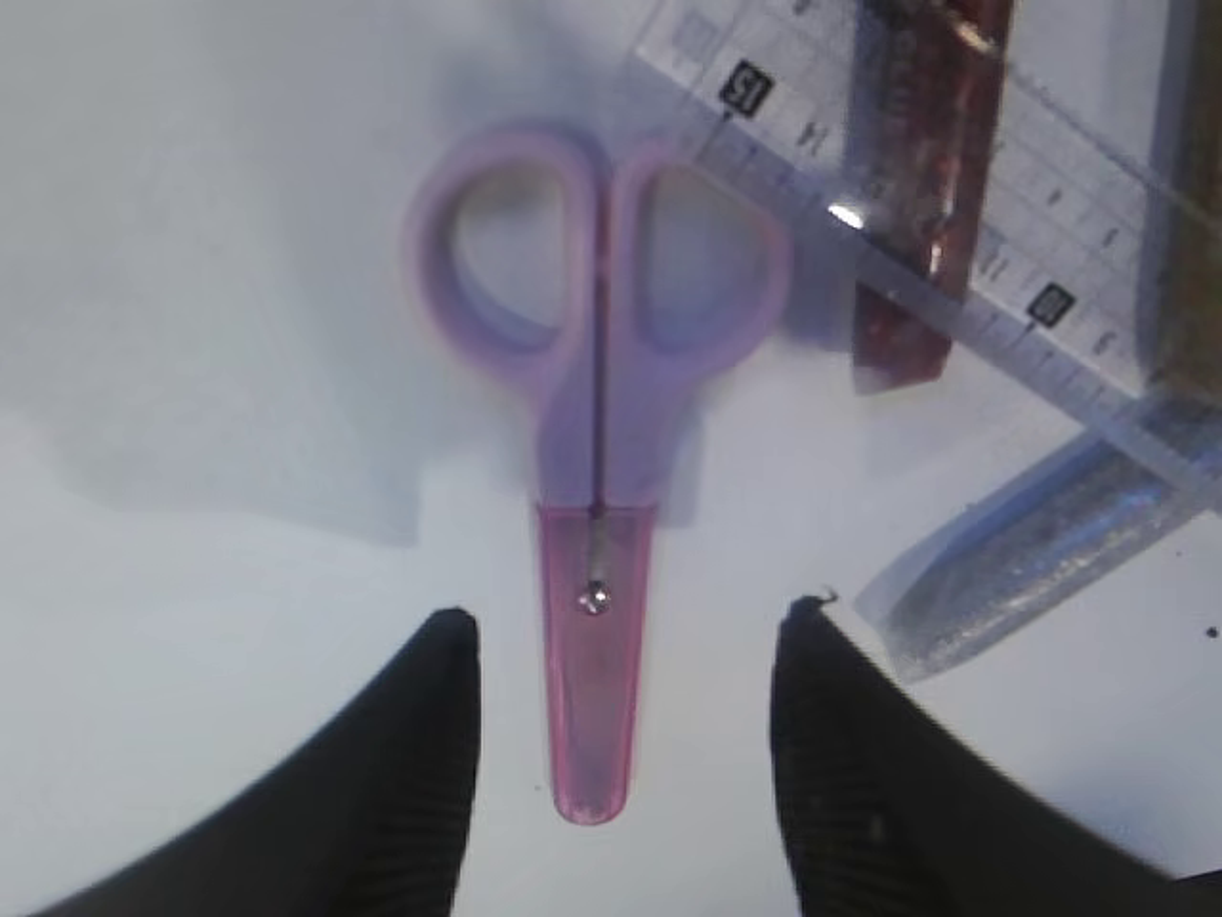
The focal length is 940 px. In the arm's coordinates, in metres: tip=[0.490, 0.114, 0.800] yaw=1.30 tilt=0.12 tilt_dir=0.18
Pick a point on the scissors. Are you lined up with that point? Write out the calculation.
Scissors: at (594, 478)
Going straight down, the gripper lands at: (618, 544)
Offset right in the picture ≈ -0.004 m
Offset up in the picture ≈ 0.012 m
Picture right, in the arm's axes = (cos(yaw), sin(yaw)) = (cos(1.30), sin(1.30)) = (0.267, 0.964)
Picture up, in the arm's axes = (-sin(yaw), cos(yaw)) = (-0.964, 0.267)
Move = offset right × picture right + offset up × picture up = -0.004 × (0.267, 0.964) + 0.012 × (-0.964, 0.267) = (-0.013, -0.001) m
Goal = tip + move = (0.490, 0.114) + (-0.013, -0.001) = (0.477, 0.113) m
Distance to move = √((-0.013)² + (-0.001)²) = 0.013 m
Lined up (within 0.02 m)? 0.013 < 0.02, so yes
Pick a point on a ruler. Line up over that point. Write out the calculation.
Ruler: at (915, 213)
Going straight down, the gripper lands at: (618, 544)
Offset right in the picture ≈ 0.036 m
Offset up in the picture ≈ 0.054 m
Picture right, in the arm's axes = (cos(yaw), sin(yaw)) = (cos(1.30), sin(1.30)) = (0.267, 0.964)
Picture up, in the arm's axes = (-sin(yaw), cos(yaw)) = (-0.964, 0.267)
Move = offset right × picture right + offset up × picture up = 0.036 × (0.267, 0.964) + 0.054 × (-0.964, 0.267) = (-0.042, 0.049) m
Goal = tip + move = (0.490, 0.114) + (-0.042, 0.049) = (0.448, 0.163) m
Distance to move = √((-0.042)² + 0.049²) = 0.065 m
Lined up before moving (within 0.02 m)? 0.065 ≥ 0.02, so no
